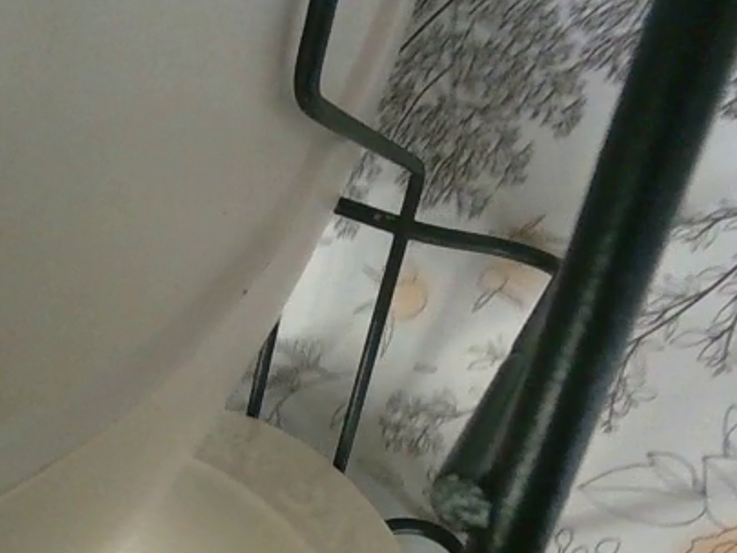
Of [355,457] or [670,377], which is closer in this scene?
[670,377]

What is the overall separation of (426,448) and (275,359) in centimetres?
4.9

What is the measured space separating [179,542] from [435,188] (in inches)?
3.91

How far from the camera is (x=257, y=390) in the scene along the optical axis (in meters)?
0.199

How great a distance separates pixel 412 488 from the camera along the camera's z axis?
0.182 metres

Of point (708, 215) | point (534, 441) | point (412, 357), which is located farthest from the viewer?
point (412, 357)

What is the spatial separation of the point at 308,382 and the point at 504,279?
0.063 metres

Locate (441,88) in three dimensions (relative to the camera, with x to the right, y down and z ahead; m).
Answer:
(0.016, -0.043, 0.166)

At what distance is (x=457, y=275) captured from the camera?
170 millimetres

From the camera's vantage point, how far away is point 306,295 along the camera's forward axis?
0.190 m

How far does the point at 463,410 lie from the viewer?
0.567 ft

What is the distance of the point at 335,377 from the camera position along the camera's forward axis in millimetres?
189

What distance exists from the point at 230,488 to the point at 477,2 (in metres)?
0.118

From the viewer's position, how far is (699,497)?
0.150 metres

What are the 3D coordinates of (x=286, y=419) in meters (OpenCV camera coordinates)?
(-0.023, 0.040, 0.198)

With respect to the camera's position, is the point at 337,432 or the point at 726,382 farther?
the point at 337,432

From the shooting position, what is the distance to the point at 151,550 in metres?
0.152

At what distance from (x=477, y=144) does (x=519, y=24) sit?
2.6cm

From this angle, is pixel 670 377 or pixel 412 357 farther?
pixel 412 357

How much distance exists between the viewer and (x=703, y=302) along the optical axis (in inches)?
5.75

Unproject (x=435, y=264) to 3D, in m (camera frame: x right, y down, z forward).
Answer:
(0.016, -0.003, 0.172)

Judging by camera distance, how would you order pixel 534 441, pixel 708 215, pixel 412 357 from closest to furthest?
pixel 534 441
pixel 708 215
pixel 412 357
